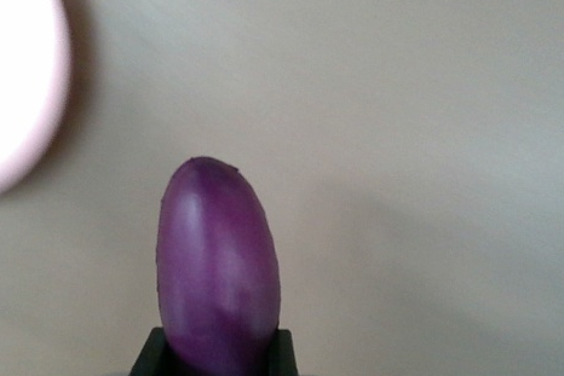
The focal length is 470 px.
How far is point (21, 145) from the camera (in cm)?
30.6
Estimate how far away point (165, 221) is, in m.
0.133
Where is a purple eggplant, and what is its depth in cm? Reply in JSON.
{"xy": [217, 262], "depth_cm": 12.5}
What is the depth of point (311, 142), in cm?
28.7
